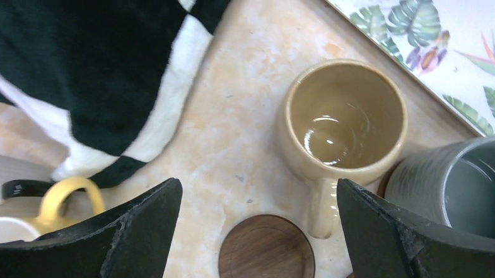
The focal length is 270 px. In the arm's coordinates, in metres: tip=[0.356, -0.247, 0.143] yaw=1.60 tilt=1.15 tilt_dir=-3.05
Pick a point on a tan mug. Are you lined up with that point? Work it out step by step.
Tan mug: at (341, 123)
Going straight down, the gripper lands at: (275, 206)
Error right in the picture ~ 0.065 m
Error up in the picture ~ 0.075 m
Picture right, in the arm's axes = (cos(yaw), sin(yaw)) = (cos(1.60), sin(1.60)) = (-0.029, 1.000)
Picture up, in the arm's axes = (-sin(yaw), cos(yaw)) = (-1.000, -0.029)
Move = error right * picture right + error up * picture up = 0.065 * (-0.029, 1.000) + 0.075 * (-1.000, -0.029) = (-0.077, 0.063) m
Target = tip + move = (0.356, -0.247) + (-0.077, 0.063) = (0.279, -0.184) m
Distance to move = sqrt((-0.077)**2 + 0.063**2) = 0.099 m
Lined up (within 0.02 m)? 0.099 >= 0.02, so no
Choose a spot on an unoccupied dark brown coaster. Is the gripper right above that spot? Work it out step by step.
Unoccupied dark brown coaster: at (267, 258)
Going straight down, the gripper lands at: (275, 206)
Error right in the picture ~ -0.007 m
Error up in the picture ~ -0.048 m
Picture right, in the arm's axes = (cos(yaw), sin(yaw)) = (cos(1.60), sin(1.60)) = (-0.029, 1.000)
Picture up, in the arm's axes = (-sin(yaw), cos(yaw)) = (-1.000, -0.029)
Move = error right * picture right + error up * picture up = -0.007 * (-0.029, 1.000) + (-0.048) * (-1.000, -0.029) = (0.048, -0.006) m
Target = tip + move = (0.356, -0.247) + (0.048, -0.006) = (0.404, -0.253) m
Distance to move = sqrt(0.048**2 + (-0.006)**2) = 0.048 m
Lined up (within 0.02 m)? 0.048 >= 0.02, so no
